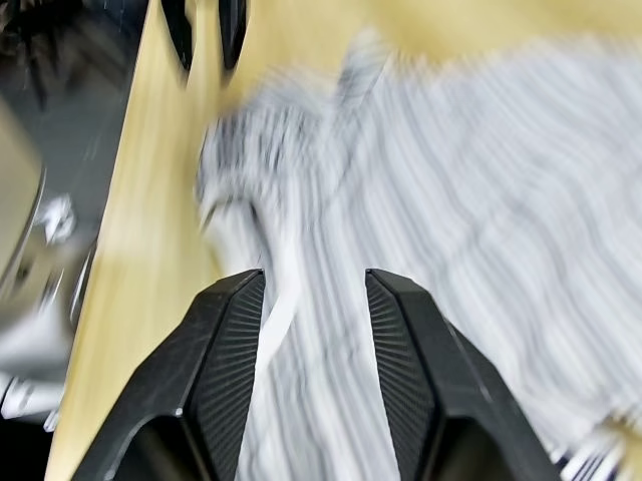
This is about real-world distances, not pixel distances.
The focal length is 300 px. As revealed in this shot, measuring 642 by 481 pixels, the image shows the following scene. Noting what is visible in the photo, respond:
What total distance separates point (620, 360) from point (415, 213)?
158mm

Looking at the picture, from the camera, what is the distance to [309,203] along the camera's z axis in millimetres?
269

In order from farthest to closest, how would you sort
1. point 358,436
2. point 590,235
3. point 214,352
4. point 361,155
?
1. point 361,155
2. point 590,235
3. point 358,436
4. point 214,352

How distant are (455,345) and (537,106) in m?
0.34

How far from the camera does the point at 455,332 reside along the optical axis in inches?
2.56

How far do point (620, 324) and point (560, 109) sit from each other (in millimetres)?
216

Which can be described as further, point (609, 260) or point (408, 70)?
point (408, 70)

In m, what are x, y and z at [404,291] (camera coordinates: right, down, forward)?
(0.021, 0.008, 0.076)

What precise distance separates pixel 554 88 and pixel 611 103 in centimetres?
5.2

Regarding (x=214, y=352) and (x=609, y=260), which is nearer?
(x=214, y=352)

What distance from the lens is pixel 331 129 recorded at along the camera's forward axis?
31.6 centimetres

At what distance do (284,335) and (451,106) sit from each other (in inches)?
11.22

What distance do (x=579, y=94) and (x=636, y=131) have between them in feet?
0.21

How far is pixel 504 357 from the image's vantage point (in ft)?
0.60

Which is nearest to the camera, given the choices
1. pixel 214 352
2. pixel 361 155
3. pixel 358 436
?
pixel 214 352

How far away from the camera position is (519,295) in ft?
0.68

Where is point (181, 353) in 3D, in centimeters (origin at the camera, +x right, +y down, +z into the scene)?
(-2.8, 1.9, 6.1)

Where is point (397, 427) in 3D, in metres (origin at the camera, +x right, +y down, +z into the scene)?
(0.018, 0.039, 0.070)

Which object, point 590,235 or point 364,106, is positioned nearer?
point 590,235

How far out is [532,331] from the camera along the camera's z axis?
191 millimetres

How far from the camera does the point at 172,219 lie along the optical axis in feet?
0.93

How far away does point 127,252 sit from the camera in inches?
10.60

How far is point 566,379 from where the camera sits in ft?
0.57
